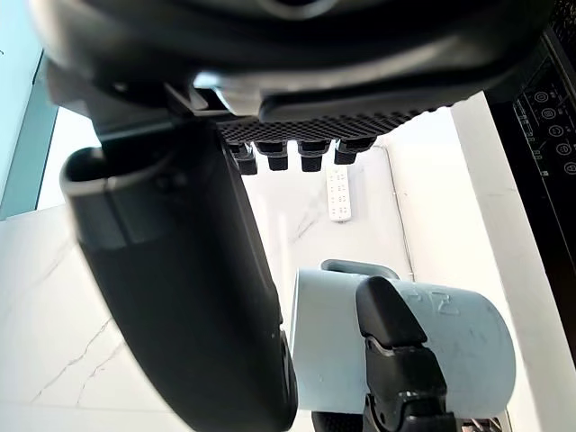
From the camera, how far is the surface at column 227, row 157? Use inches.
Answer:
roughly 2.5 inches
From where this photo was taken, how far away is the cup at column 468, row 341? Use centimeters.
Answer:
roughly 14.5 centimeters
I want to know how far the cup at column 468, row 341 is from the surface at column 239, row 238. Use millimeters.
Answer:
roughly 147 millimeters
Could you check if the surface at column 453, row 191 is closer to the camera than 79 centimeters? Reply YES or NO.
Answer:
YES
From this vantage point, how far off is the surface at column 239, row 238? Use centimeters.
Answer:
roughly 6.3 centimeters
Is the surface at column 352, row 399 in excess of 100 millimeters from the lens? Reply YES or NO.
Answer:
YES
